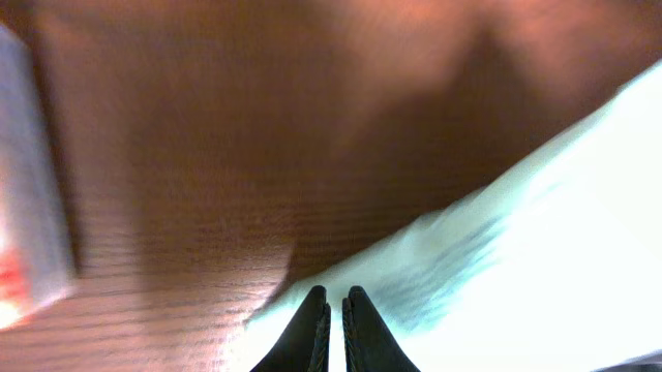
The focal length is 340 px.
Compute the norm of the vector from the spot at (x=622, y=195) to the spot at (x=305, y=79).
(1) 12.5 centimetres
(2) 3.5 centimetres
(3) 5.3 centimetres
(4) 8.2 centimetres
(1)
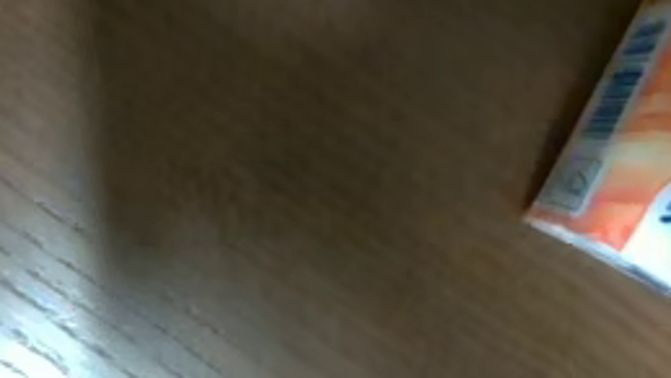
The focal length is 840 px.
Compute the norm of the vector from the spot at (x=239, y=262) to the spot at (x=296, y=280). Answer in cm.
1.3 centimetres.
